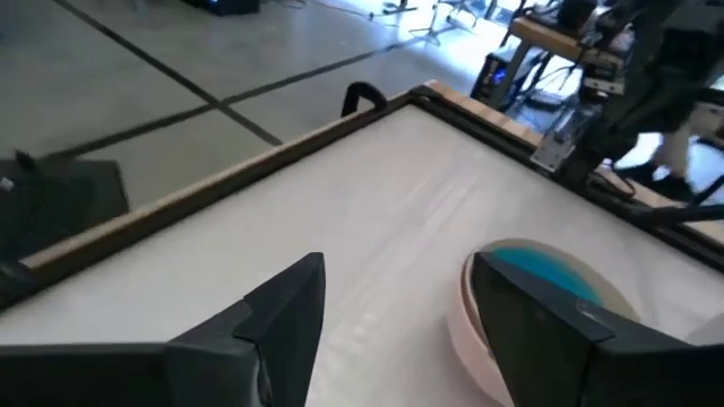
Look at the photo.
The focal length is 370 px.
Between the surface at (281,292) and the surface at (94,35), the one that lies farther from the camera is the surface at (94,35).
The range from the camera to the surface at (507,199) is 0.66 metres.
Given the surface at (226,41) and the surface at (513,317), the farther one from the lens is the surface at (226,41).
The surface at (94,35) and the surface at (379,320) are 2.77 metres apart.
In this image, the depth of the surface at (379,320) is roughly 0.41 metres.
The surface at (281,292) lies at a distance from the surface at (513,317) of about 0.05 metres.
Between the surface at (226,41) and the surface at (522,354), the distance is 3.00 metres.
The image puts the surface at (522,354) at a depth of 0.08 metres.
